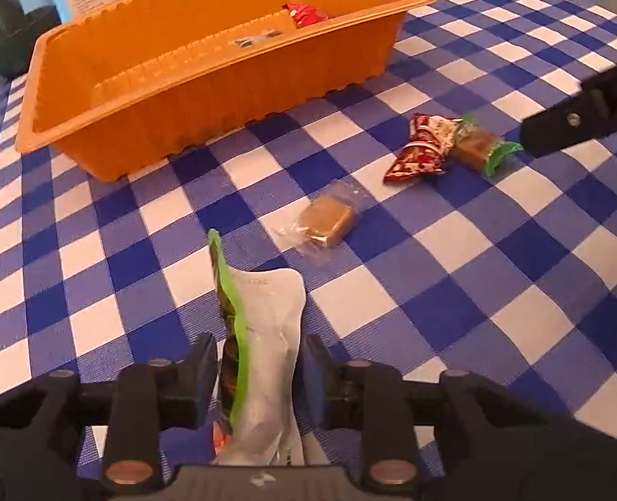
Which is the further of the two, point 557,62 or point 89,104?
point 89,104

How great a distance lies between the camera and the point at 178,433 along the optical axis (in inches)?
6.46

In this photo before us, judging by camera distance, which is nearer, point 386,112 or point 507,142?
point 507,142

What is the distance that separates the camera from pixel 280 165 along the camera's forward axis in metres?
0.257

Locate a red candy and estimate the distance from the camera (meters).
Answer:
(422, 146), 0.223 meters

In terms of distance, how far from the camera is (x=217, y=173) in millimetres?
261

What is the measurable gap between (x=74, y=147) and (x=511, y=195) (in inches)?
9.57

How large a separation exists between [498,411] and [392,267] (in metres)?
0.121

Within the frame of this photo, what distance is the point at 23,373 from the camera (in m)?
0.189

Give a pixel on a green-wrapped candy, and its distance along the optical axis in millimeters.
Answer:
[479,146], 223 millimeters

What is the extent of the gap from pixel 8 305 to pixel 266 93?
20.5 centimetres

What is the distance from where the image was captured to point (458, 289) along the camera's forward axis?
18.7 cm

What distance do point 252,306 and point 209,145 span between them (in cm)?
15.9

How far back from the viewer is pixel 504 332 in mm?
171

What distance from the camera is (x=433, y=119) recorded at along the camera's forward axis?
0.230 meters

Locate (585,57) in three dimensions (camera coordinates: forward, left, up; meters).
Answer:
(0.289, -0.229, 0.151)

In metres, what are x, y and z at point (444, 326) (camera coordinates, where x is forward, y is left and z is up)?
(0.177, -0.056, -0.031)

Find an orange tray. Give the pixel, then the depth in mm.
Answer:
(82,65), 348 mm

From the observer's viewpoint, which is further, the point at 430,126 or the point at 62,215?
the point at 62,215

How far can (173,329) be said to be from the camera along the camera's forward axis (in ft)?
0.647
